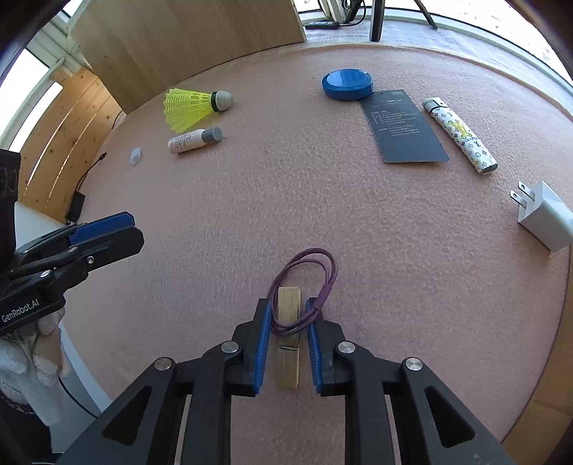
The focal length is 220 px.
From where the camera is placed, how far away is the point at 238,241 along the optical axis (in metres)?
0.159

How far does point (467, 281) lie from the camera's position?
3.90 inches

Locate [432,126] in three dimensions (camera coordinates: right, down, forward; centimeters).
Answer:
(12.0, -10.1, 13.2)

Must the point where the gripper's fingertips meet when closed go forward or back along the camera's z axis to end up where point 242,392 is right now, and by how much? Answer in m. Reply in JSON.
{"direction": "back", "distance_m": 0.065}

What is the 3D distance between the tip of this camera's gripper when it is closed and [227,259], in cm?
6.0

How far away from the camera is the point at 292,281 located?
5.39 inches

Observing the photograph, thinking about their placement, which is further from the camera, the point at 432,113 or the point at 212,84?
the point at 212,84

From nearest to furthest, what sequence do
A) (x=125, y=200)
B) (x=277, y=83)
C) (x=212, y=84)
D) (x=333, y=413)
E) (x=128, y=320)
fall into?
(x=333, y=413) < (x=128, y=320) < (x=277, y=83) < (x=125, y=200) < (x=212, y=84)

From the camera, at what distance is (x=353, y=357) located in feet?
0.226

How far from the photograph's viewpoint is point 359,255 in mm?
128

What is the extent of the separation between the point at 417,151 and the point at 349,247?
9.0cm

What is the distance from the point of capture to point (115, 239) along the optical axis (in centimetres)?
10.6

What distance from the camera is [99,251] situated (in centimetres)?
9.4

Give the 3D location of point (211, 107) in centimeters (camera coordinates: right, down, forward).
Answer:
(-9.0, -16.8, 21.3)

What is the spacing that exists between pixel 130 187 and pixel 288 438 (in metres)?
0.347

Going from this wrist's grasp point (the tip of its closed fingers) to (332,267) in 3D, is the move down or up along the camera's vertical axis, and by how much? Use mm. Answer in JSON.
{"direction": "up", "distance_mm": 25}

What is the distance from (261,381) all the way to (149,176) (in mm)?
279

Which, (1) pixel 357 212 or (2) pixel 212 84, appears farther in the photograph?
(2) pixel 212 84

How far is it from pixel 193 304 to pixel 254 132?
0.163 m

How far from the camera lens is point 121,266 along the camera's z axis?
20.9 cm

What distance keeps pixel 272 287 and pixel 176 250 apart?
100mm

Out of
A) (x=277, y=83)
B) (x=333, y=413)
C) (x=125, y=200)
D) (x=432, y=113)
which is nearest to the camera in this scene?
(x=333, y=413)

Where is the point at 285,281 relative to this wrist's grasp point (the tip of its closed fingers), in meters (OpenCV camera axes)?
(-0.002, -0.016, 0.009)

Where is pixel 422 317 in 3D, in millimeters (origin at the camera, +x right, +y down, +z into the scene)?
(77, 39, 104)

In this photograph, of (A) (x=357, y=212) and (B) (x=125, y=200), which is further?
(B) (x=125, y=200)

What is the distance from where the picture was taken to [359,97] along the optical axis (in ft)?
0.524

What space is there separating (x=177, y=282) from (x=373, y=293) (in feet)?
0.496
